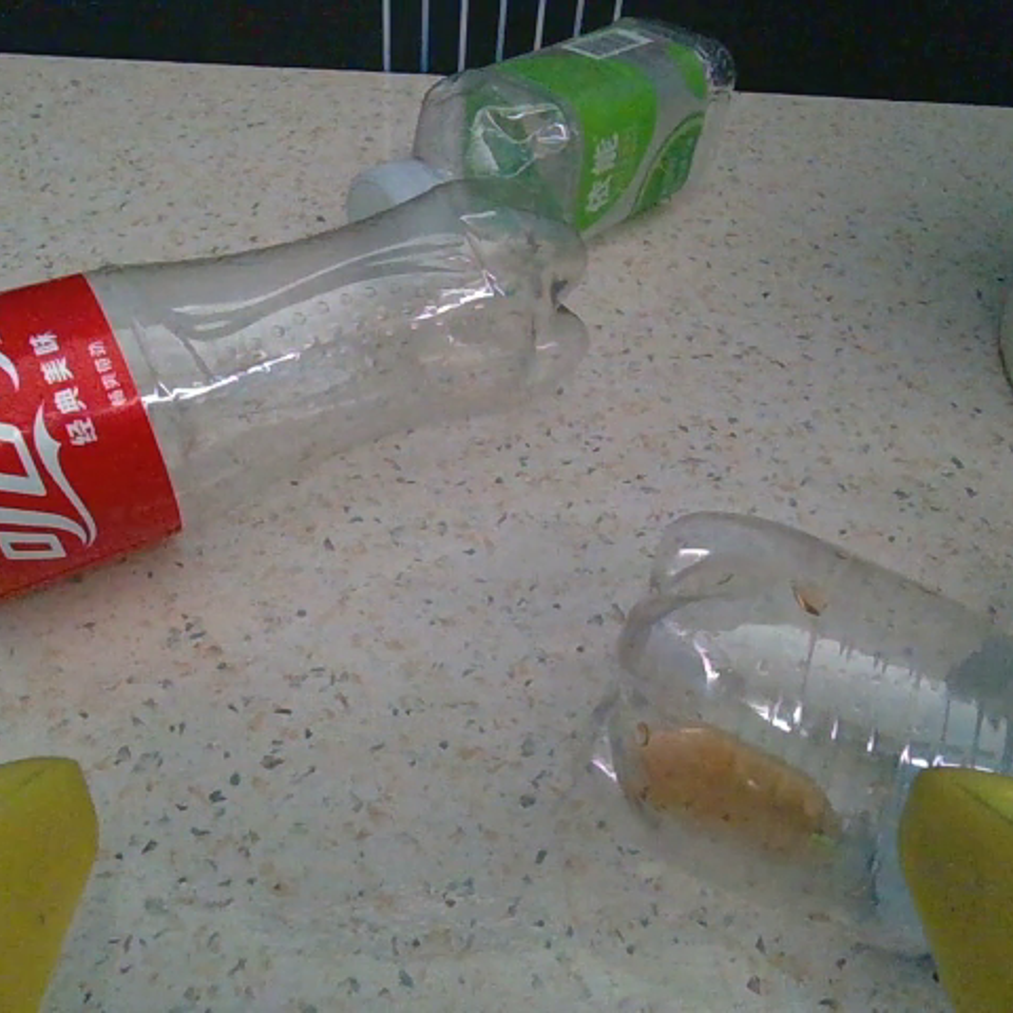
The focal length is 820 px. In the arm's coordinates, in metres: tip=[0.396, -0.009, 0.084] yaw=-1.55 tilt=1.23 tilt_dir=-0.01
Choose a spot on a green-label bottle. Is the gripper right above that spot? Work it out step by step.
Green-label bottle: at (579, 117)
Spot straight below the gripper: (457, 974)
Offset right in the picture ≈ 0.026 m
Offset up in the picture ≈ 0.231 m
Picture right, in the arm's axes = (cos(yaw), sin(yaw)) = (cos(-1.55), sin(-1.55)) = (0.021, -1.000)
Picture up, in the arm's axes = (-sin(yaw), cos(yaw)) = (1.000, 0.021)
Move = offset right × picture right + offset up × picture up = 0.026 × (0.021, -1.000) + 0.231 × (1.000, 0.021) = (0.232, -0.021) m
Goal = tip + move = (0.396, -0.009) + (0.232, -0.021) = (0.628, -0.030) m
Distance to move = √(0.232² + (-0.021)²) = 0.233 m
Lined up (within 0.02 m)? 0.233 ≥ 0.02, so no
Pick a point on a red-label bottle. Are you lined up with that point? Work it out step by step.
Red-label bottle: at (22, 433)
Spot straight below the gripper: (457, 974)
Offset right in the picture ≈ -0.088 m
Offset up in the picture ≈ 0.075 m
Picture right, in the arm's axes = (cos(yaw), sin(yaw)) = (cos(-1.55), sin(-1.55)) = (0.021, -1.000)
Picture up, in the arm's axes = (-sin(yaw), cos(yaw)) = (1.000, 0.021)
Move = offset right × picture right + offset up × picture up = -0.088 × (0.021, -1.000) + 0.075 × (1.000, 0.021) = (0.073, 0.090) m
Goal = tip + move = (0.396, -0.009) + (0.073, 0.090) = (0.469, 0.081) m
Distance to move = √(0.073² + 0.090²) = 0.116 m
Lined up (within 0.02 m)? 0.116 ≥ 0.02, so no
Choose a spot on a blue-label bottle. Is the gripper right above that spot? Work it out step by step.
Blue-label bottle: at (798, 697)
Spot straight below the gripper: (457, 974)
Offset right in the picture ≈ 0.051 m
Offset up in the picture ≈ 0.029 m
Picture right, in the arm's axes = (cos(yaw), sin(yaw)) = (cos(-1.55), sin(-1.55)) = (0.021, -1.000)
Picture up, in the arm's axes = (-sin(yaw), cos(yaw)) = (1.000, 0.021)
Move = offset right × picture right + offset up × picture up = 0.051 × (0.021, -1.000) + 0.029 × (1.000, 0.021) = (0.030, -0.050) m
Goal = tip + move = (0.396, -0.009) + (0.030, -0.050) = (0.426, -0.059) m
Distance to move = √(0.030² + (-0.050)²) = 0.058 m
Lined up (within 0.02 m)? 0.058 ≥ 0.02, so no
